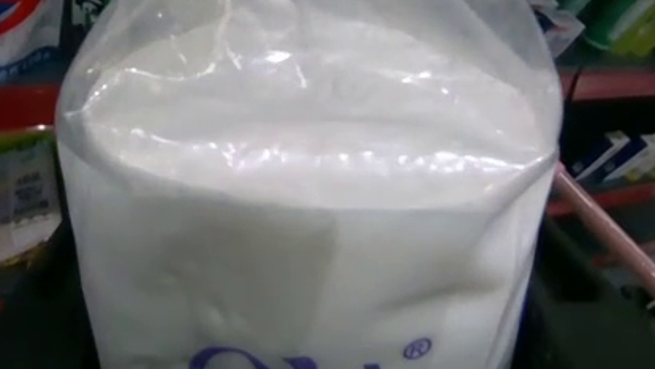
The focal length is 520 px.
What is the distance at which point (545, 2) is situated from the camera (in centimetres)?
71.0

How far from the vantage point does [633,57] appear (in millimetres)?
806

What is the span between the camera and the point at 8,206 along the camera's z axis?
25.70 inches

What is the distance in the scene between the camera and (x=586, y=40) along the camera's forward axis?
0.774 meters

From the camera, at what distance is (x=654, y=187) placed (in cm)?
134.2

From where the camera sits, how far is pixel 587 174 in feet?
3.970

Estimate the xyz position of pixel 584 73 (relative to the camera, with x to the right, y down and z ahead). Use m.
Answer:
(0.331, -0.146, 0.733)

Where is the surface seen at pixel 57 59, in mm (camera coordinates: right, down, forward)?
(-222, -102, 398)

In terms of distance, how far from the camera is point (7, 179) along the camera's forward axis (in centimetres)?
67.4

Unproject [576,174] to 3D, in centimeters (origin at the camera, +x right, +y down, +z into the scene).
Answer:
(52.0, -2.1, 120.0)

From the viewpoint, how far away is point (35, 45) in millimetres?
369

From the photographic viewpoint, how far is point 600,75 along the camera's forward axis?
74.8 centimetres
